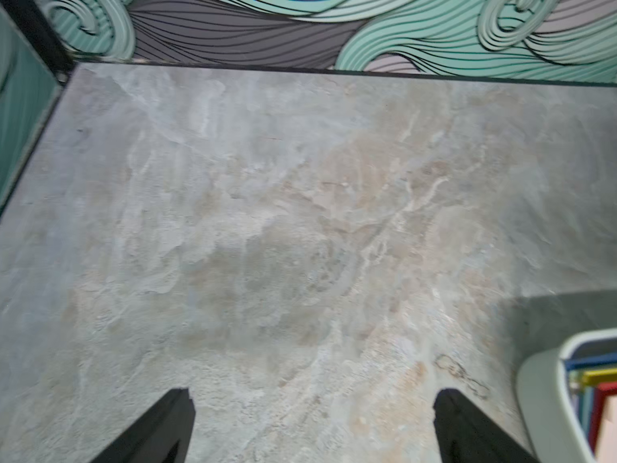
* **claw alignment to the box at (546,401):** right: 19.4 cm, down: 12.1 cm
* **TCP approach offset of the box at (546,401):** 8.3 cm
